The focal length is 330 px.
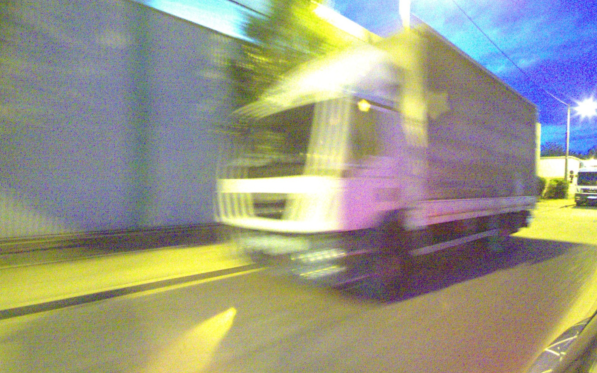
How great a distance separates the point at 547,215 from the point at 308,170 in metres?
19.1

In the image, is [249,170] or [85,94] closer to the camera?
[249,170]

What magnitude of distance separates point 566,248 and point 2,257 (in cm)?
1219

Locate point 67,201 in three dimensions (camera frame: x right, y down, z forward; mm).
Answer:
(-5386, 343, 7562)

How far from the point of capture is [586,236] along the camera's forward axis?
10.3m

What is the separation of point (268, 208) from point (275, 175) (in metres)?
0.45

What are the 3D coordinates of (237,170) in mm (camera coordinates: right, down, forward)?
(-972, -239, 5267)

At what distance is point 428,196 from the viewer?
500cm

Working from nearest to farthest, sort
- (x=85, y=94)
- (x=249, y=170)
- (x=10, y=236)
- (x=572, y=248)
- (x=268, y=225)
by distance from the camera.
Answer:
(x=268, y=225) < (x=249, y=170) < (x=10, y=236) < (x=85, y=94) < (x=572, y=248)

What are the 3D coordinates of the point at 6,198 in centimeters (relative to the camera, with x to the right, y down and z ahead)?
(-618, 25, 684)

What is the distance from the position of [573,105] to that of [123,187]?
43776 millimetres

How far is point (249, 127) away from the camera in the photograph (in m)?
5.19

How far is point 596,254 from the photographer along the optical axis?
7.65 metres

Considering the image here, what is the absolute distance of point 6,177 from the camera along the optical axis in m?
6.82

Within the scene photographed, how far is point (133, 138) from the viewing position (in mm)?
8504

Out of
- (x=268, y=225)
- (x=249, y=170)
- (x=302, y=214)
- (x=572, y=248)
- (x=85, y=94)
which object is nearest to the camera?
(x=302, y=214)

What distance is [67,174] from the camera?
7547 millimetres

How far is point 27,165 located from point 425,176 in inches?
318

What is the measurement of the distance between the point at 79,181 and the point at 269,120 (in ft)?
18.3

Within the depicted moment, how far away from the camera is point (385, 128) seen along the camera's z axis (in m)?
4.51

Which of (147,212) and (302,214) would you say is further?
(147,212)

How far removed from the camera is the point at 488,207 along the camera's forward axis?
6.78m
